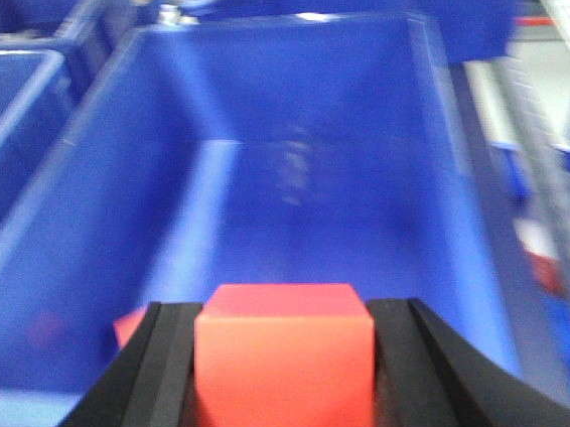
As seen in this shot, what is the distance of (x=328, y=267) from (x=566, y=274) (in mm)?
248

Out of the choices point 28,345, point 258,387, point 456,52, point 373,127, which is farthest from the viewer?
point 456,52

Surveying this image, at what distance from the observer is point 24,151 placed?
511mm

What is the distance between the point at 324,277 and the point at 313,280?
0.039 feet

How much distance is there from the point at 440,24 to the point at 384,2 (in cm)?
8.9

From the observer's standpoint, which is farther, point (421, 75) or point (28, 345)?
point (421, 75)

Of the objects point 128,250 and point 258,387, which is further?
point 128,250

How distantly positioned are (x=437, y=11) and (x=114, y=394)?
742 millimetres

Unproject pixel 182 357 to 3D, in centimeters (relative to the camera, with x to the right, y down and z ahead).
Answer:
(-1.9, 2.7, 9.5)

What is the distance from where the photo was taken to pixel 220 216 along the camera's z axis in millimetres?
591

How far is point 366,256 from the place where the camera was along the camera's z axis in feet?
1.72

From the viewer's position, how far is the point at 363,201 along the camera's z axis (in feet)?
1.95

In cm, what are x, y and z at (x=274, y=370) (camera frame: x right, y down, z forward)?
(-0.2, 3.0, 9.7)

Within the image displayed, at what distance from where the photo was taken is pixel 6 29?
1.07m

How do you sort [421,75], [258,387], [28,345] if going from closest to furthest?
[258,387] < [28,345] < [421,75]

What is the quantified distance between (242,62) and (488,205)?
33.3cm

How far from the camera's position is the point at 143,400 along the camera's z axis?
83mm

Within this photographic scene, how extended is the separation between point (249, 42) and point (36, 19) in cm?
71.7

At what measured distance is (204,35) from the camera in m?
0.60

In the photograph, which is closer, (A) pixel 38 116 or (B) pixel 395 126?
(A) pixel 38 116

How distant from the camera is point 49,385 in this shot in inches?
16.03

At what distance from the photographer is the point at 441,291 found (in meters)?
0.41

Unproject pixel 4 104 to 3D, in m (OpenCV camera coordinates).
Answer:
(-0.386, -0.151, 0.687)
